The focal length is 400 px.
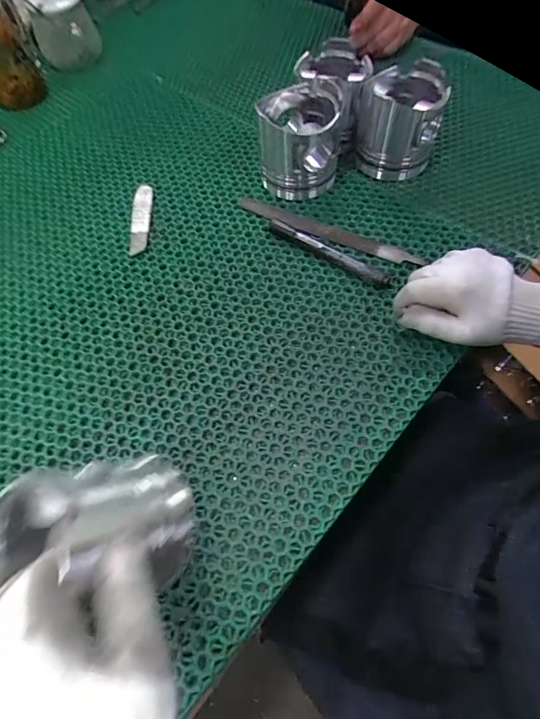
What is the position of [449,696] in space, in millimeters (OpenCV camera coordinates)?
(142, 267, 320)

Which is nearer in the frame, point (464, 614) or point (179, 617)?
point (179, 617)

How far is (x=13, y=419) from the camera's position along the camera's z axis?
1.216ft

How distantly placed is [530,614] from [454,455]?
268 mm

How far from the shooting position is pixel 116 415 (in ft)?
1.206

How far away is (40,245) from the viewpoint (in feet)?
1.557

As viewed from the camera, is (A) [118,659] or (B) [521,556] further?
(B) [521,556]

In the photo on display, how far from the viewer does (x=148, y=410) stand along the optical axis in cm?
36.8

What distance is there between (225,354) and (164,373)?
0.197ft

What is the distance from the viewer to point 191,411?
14.36 inches

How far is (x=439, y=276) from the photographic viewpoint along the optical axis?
1.140 feet

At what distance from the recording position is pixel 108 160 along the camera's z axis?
1.780ft

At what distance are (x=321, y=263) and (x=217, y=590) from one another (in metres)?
0.319

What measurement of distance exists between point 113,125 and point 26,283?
0.290 meters

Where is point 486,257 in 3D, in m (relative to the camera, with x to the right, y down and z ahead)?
(0.194, -0.092, 0.362)

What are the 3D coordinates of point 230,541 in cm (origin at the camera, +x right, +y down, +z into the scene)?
(-3.0, 14.1, 31.3)

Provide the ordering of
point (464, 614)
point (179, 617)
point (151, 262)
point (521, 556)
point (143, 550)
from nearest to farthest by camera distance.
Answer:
1. point (143, 550)
2. point (521, 556)
3. point (179, 617)
4. point (464, 614)
5. point (151, 262)

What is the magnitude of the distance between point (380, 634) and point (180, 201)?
515 mm

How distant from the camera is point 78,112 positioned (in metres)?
0.592

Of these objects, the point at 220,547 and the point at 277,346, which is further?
the point at 277,346

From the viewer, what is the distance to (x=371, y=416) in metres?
0.352

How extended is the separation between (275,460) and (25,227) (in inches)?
16.33

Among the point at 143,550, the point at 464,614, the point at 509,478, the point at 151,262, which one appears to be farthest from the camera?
the point at 151,262
